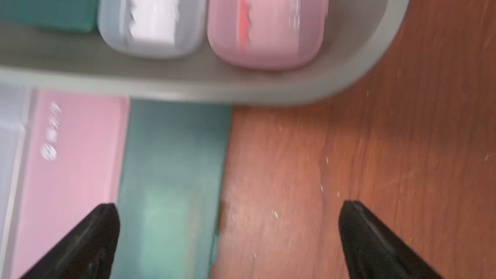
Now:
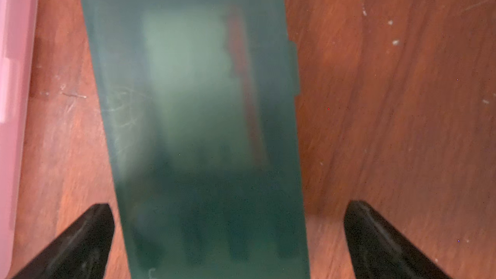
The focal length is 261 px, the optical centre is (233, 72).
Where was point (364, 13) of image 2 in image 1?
[321, 189]
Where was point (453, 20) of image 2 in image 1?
[376, 192]
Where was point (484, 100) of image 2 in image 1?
[404, 242]
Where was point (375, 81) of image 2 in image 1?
[333, 230]
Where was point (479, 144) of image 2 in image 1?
hidden
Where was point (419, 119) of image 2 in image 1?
hidden
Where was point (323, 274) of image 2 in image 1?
out of view
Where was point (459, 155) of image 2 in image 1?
hidden
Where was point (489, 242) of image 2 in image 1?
out of view
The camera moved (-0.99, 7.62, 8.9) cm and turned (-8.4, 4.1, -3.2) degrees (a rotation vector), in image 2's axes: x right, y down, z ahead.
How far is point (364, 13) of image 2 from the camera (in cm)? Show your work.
Same point in image 1: (321, 189)
Lens distortion: small, but non-square pixels can throw off triangulation
Estimated depth ≈ 11.0 cm
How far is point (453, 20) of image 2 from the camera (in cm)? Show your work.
Same point in image 1: (376, 192)
Lens distortion: small, but non-square pixels can throw off triangulation
Estimated depth ≈ 10.9 cm
